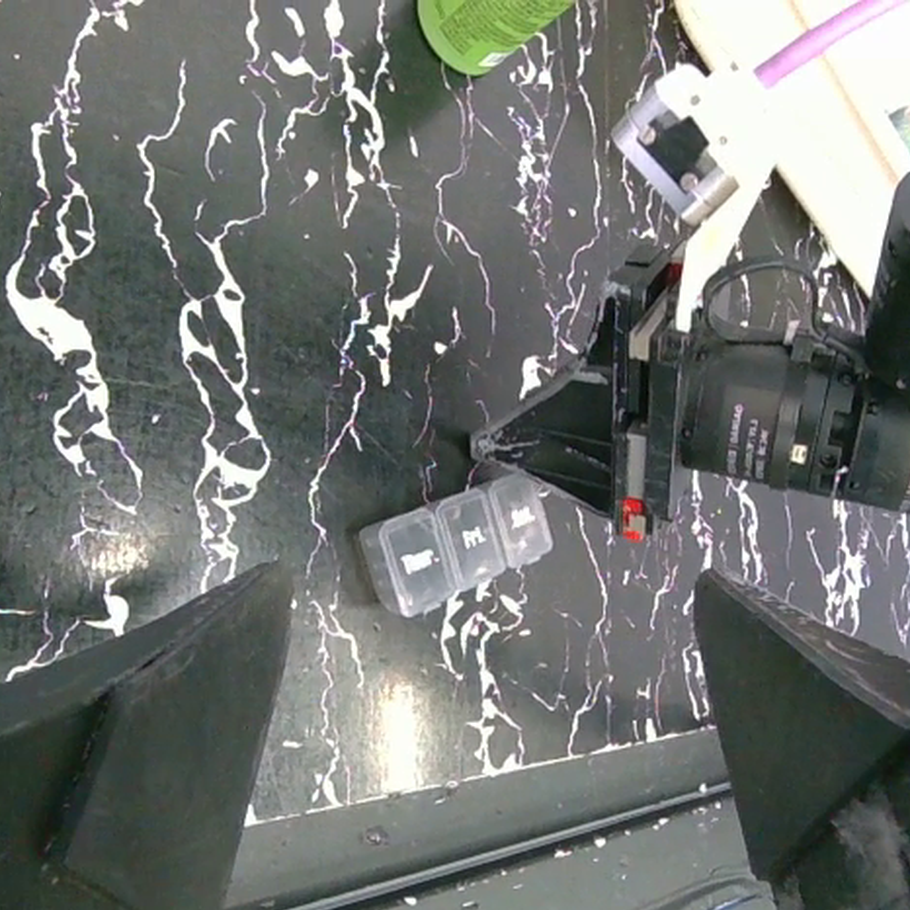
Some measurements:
Lateral offset, tool tip to the green bottle at 473,34?
1.3 centimeters to the left.

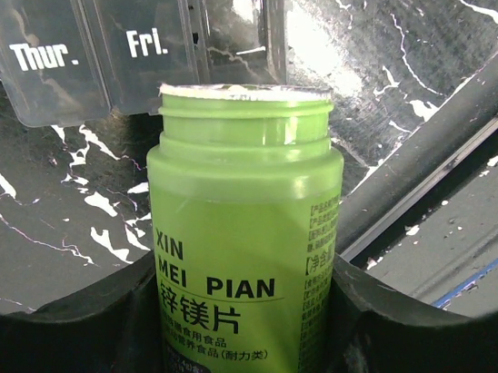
Lateral offset, tool tip to the lid at 27,14?
5.7 centimeters to the left.

